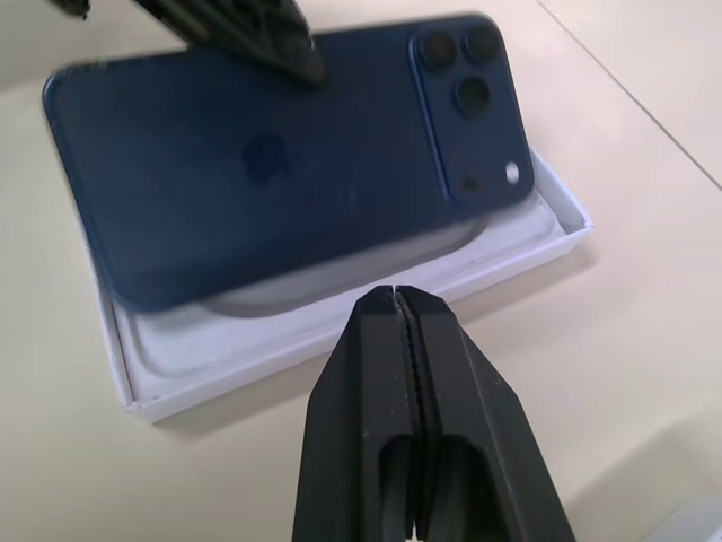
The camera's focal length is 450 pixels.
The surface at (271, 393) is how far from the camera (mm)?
Somewhere near 150 mm.
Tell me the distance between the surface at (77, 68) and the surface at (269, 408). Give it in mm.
118 mm or so.
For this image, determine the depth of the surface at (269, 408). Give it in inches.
The depth is 5.8 in.
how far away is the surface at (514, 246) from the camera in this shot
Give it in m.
Somewhere near 0.179 m.
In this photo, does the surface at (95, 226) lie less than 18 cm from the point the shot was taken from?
yep
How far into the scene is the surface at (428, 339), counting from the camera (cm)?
The depth is 7.1 cm.
